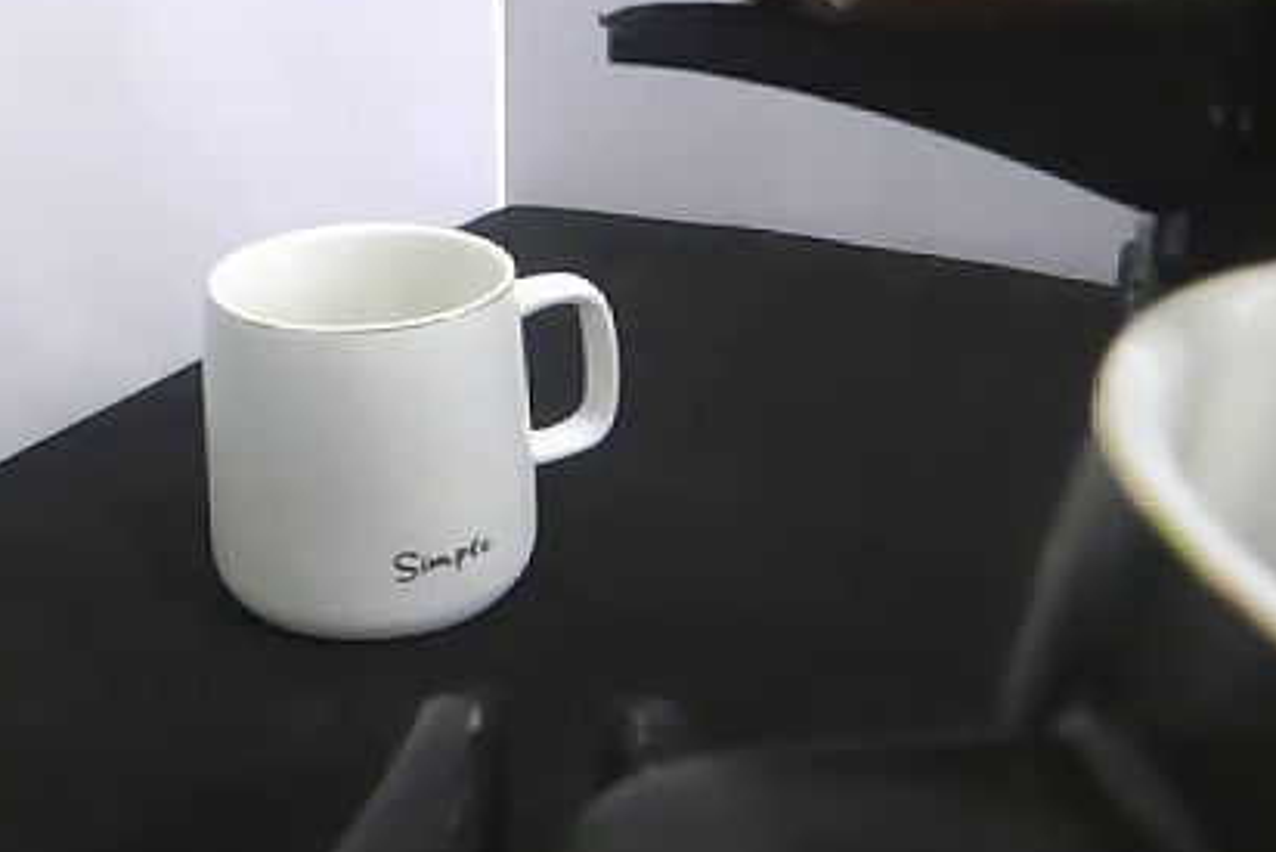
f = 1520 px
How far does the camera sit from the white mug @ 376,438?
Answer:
38.5 centimetres
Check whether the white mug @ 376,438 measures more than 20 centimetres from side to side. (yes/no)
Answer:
No
